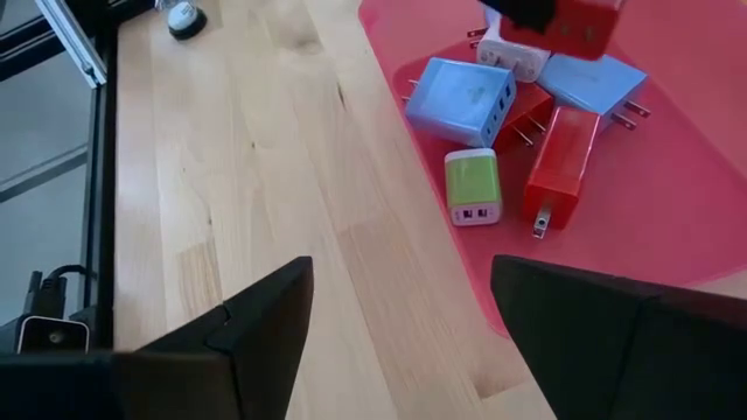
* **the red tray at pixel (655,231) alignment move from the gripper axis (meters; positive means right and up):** [0.155, -0.034]
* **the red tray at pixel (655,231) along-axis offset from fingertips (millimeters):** 106
